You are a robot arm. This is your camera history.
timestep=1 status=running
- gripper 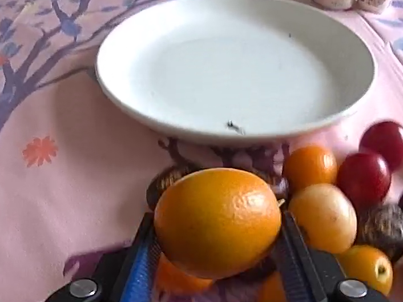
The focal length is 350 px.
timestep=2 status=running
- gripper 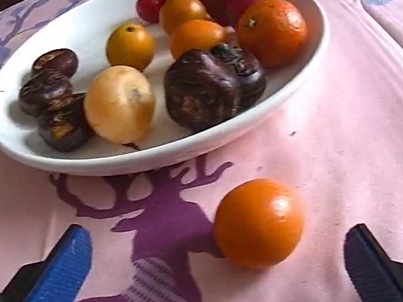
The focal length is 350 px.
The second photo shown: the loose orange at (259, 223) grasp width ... 3.7 cm
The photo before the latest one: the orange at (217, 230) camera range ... 9.6 cm
